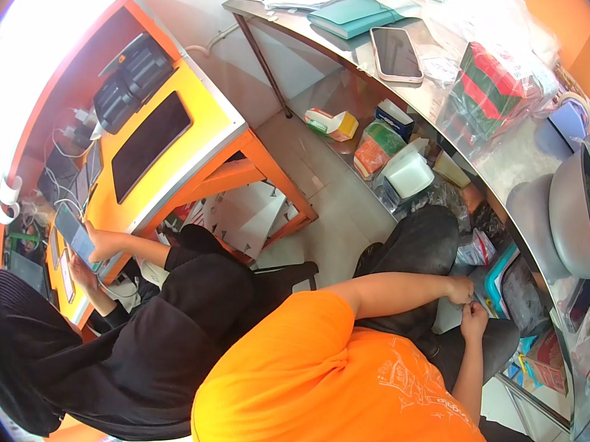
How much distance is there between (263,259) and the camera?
124.4 cm

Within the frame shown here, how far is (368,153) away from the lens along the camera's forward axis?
952mm

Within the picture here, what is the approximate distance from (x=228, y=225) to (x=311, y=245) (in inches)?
17.87

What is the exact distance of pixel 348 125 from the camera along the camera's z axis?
99.4cm

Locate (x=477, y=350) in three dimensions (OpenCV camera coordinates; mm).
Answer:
(436, 312, 371)

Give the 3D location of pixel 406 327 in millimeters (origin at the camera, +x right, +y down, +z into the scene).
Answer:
(245, 236, 438)

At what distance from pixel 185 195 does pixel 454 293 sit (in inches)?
25.04

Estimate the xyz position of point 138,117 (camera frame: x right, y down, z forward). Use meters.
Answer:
(-0.417, -0.275, 0.477)

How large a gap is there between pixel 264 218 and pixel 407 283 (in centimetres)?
60.8

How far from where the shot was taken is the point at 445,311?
0.955m

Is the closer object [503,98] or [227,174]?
[503,98]

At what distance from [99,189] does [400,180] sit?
1042 mm

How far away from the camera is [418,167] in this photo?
84.7 centimetres

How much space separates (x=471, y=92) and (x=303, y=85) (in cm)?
119.1

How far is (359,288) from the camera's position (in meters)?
0.406

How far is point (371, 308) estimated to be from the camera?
409 millimetres

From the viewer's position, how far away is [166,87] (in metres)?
0.469

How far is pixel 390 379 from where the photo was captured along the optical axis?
0.737 feet

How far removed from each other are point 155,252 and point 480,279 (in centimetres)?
113.1

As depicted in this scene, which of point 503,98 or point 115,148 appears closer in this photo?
point 503,98
